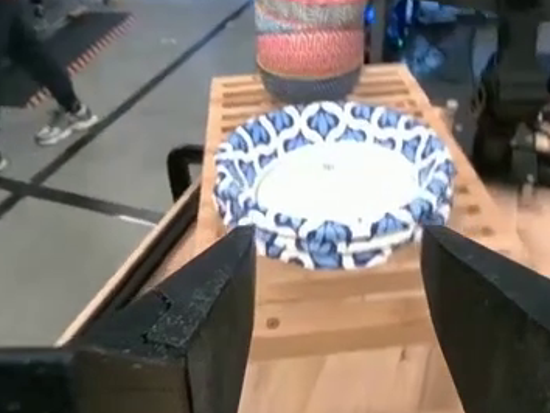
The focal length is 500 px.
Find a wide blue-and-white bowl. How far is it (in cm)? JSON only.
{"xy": [353, 134], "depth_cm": 46.2}
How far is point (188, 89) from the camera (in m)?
3.218
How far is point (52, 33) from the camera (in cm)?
418.6
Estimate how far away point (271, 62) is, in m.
0.535
